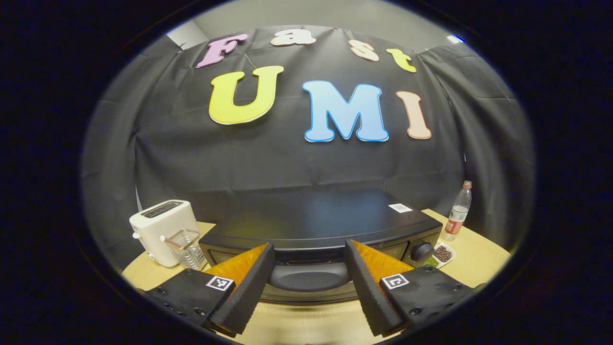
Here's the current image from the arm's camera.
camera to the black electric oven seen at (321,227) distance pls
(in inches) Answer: It's about 8.0 inches away.
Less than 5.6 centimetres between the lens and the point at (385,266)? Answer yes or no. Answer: no
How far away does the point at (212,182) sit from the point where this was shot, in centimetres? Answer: Looks like 54.5 centimetres.
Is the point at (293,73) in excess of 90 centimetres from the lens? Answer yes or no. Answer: no
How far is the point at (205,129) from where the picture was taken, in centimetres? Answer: I'd say 50.7 centimetres.
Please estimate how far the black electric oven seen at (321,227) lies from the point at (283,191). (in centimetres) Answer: Somewhere around 39.1 centimetres.
